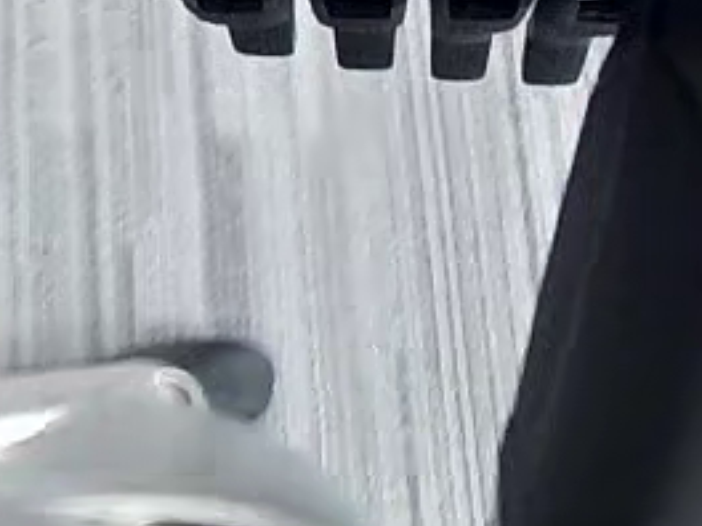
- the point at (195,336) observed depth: 60.6 cm
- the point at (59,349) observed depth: 58.0 cm
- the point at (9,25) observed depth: 58.4 cm
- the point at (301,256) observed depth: 63.7 cm
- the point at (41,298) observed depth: 57.8 cm
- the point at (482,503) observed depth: 66.9 cm
